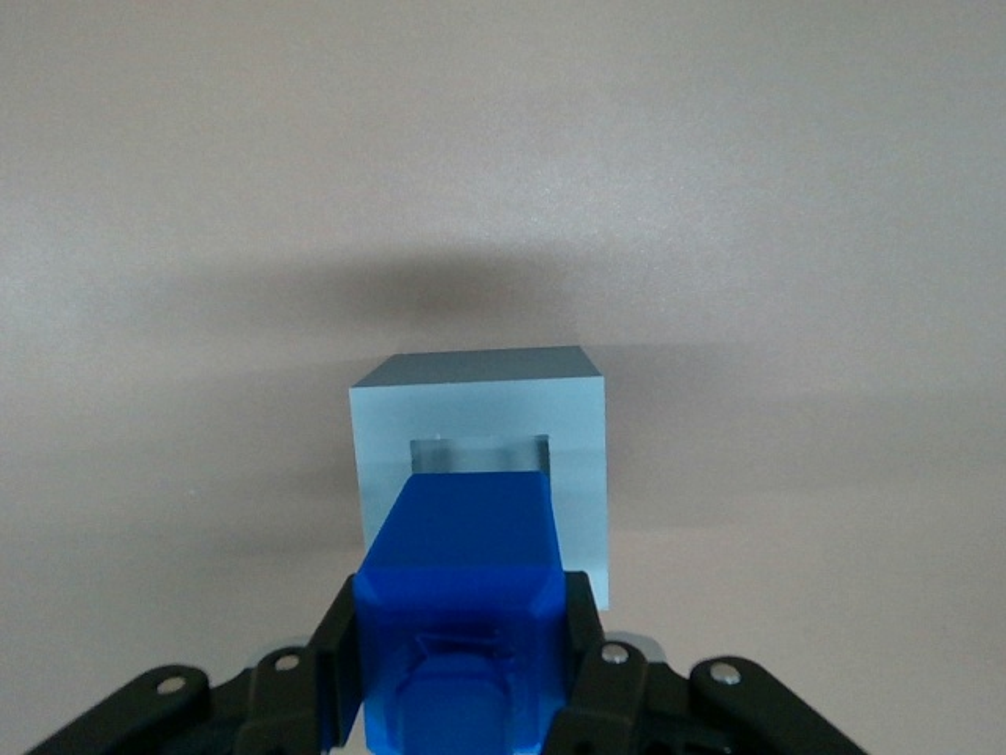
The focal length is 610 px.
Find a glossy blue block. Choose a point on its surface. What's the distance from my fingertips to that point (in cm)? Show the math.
Where the fingertips would meet: pixel (472, 586), depth ~ 15.5 cm
Glossy blue block: pixel (459, 585), depth ~ 12.6 cm
Forward = object depth - fingertip depth = 12.6 - 15.5 = -2.9 cm
Right of the fingertips ~ -0.1 cm
Down from the fingertips ~ -1.0 cm
Straight-line distance = sqrt(forward**2 + right**2 + down**2) = sqrt((-2.9)**2 + (-0.1)**2 + (-1.0)**2) = 3.1 cm
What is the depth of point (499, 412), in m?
0.21
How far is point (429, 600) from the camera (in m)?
0.12
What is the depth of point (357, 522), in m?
0.30
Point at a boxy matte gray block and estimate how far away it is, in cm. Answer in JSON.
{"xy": [505, 409], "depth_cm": 21.4}
